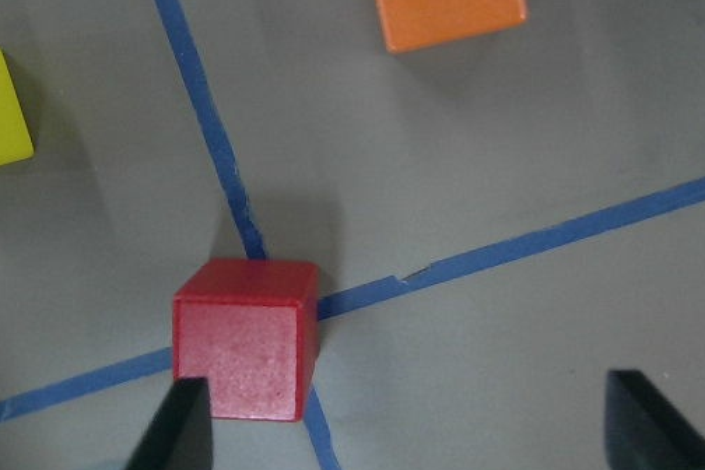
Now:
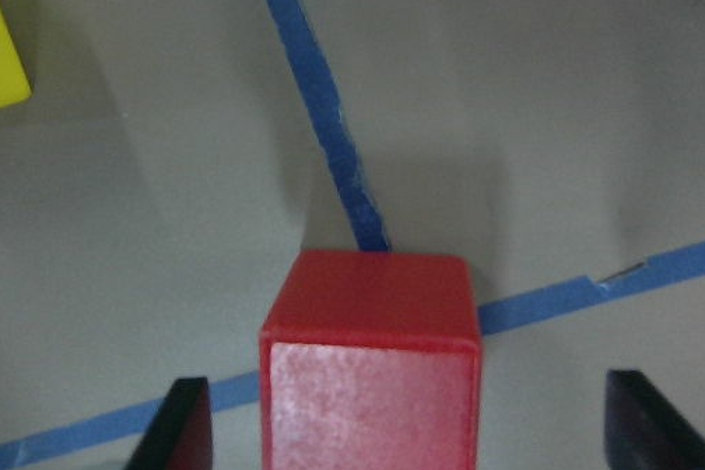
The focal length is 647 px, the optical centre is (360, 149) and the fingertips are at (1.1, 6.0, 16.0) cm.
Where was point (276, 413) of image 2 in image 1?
[182, 347]
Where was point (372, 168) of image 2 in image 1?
[256, 204]
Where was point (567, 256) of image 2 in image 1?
[381, 263]
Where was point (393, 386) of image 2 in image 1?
[252, 329]
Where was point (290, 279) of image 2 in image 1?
[198, 272]
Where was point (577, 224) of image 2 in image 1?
[386, 241]
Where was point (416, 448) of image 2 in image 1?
[266, 368]
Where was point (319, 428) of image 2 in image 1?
[208, 356]
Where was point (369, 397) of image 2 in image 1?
[238, 336]
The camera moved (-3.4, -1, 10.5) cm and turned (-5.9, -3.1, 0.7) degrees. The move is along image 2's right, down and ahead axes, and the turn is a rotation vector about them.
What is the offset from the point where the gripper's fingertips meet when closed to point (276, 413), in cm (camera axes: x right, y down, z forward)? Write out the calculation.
Match in image 1: (182, 347)
Lens distortion: small
Corrected for the turn = (182, 347) rotated by (5.9, 3.1, -0.7) degrees = (225, 276)
Shift in y = 276 - 413 = -137 px
Pixels from centre = 276 - 149 = 127 px
Depth = (focal length × move down - pixels from centre × move ahead) / shift = (647 × (-1) - 127 × 10.5) / (-137) = (-647 - 1333.5) / (-137) = -1980.5 / (-137) = 14.5 cm
Right of the camera = (x - centre x) × depth / focal length = (276 - 360) × 14.5 / 647 = -1.9 cm
Down from the camera = (y - centre y) × depth / focal length = (413 - 149) × 14.5 / 647 = 5.9 cm
From the fingertips = (right, down, depth) - fingertips = (-1.9, 5.9, 14.5) - (1.1, 6.0, 16.0) = (-3.0, -0.1, -1.5) cm
Between the fingers? maybe
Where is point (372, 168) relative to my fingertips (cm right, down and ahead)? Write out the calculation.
Match in image 1: (256, 204)
Lens distortion: small
Corrected for the turn = (256, 204) rotated by (5.9, 3.1, -0.7) degrees = (292, 138)
Shift in x = 292 - 372 = -80 px
Pixels from centre = 292 - 360 = -68 px
Depth = (focal length × move right - pixels from centre × move ahead) / shift = (647 × (-3.4) - (-68) × 10.5) / (-80) = (-2199.8 - (-714)) / (-80) = -1485.8 / (-80) = 18.6 cm
Right of the camera = (x - centre x) × depth / focal length = (372 - 360) × 18.6 / 647 = 0.3 cm
Down from the camera = (y - centre y) × depth / focal length = (168 - 149) × 18.6 / 647 = 0.5 cm
From the fingertips = (right, down, depth) - fingertips = (0.3, 0.5, 18.6) - (1.1, 6.0, 16.0) = (-0.8, -5.5, 2.6) cm
Between the fingers? no
